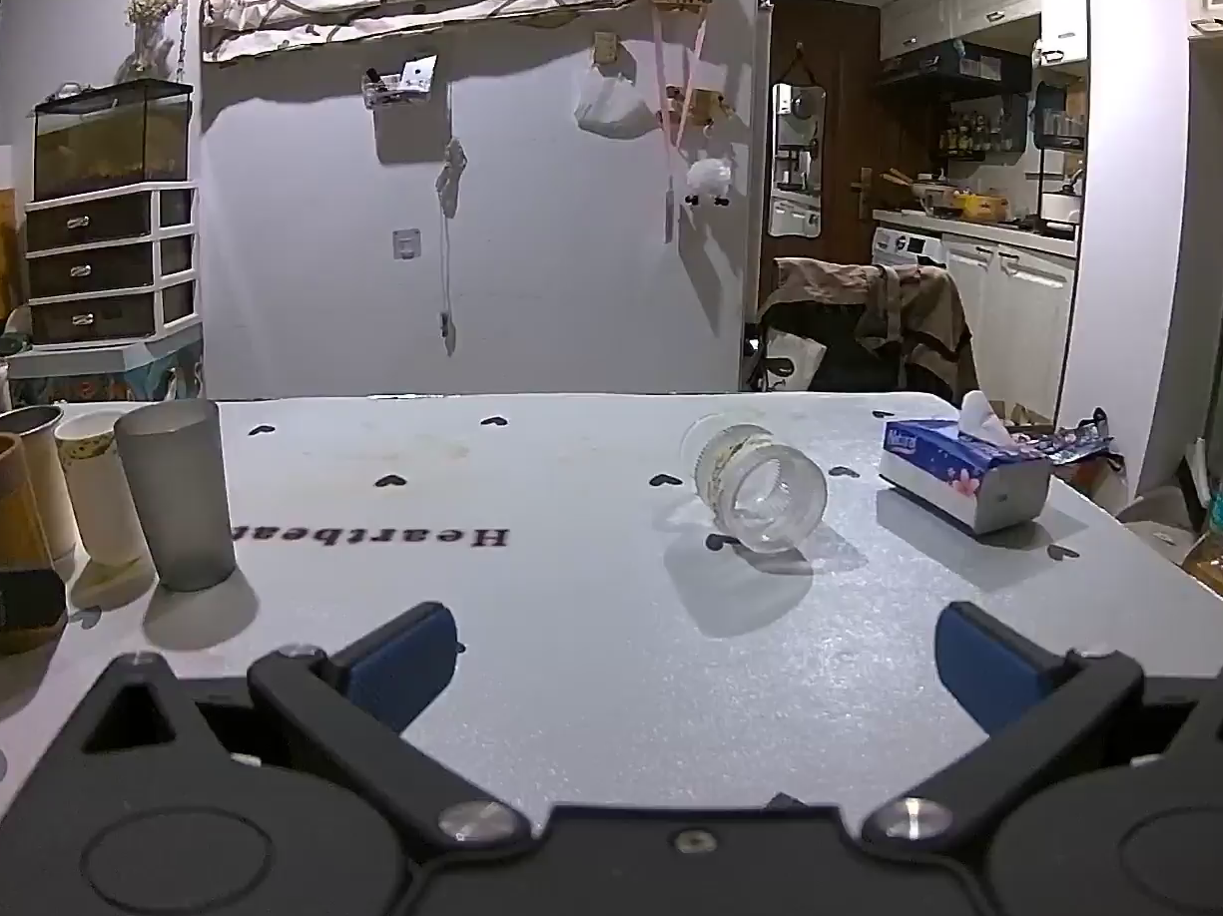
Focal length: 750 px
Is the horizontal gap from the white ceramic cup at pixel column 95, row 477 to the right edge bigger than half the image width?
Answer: yes
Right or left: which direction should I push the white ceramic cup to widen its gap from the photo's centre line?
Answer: left
